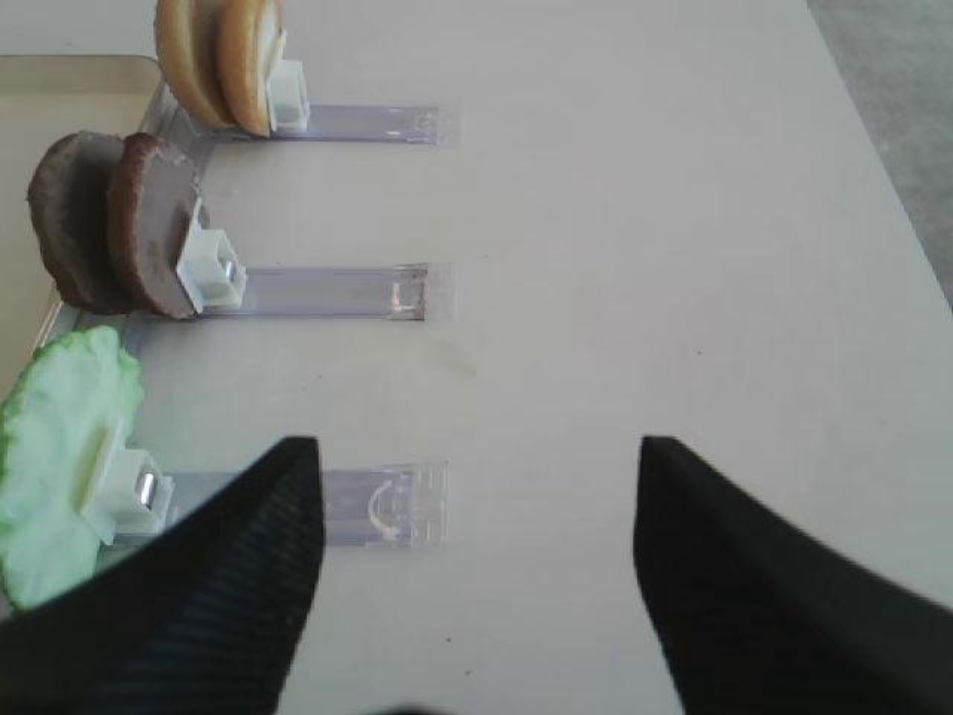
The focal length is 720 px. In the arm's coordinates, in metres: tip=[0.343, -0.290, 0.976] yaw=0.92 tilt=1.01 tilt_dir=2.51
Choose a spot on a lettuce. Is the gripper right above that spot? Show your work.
Lettuce: pixel (67, 455)
Going straight down, the gripper lands at: (482, 705)
Gap right in the picture ≈ -0.158 m
Gap up in the picture ≈ 0.075 m
Picture right, in the arm's axes = (cos(yaw), sin(yaw)) = (cos(0.92), sin(0.92)) = (0.606, 0.796)
Picture up, in the arm's axes = (-sin(yaw), cos(yaw)) = (-0.796, 0.606)
Move = gap right * picture right + gap up * picture up = -0.158 * (0.606, 0.796) + 0.075 * (-0.796, 0.606) = (-0.155, -0.080) m
Target = tip + move = (0.343, -0.290) + (-0.155, -0.080) = (0.188, -0.370) m
Length of the move = sqrt((-0.155)^2 + (-0.080)^2) = 0.174 m
Lined up (within 0.02 m)? 0.174 >= 0.02, so no
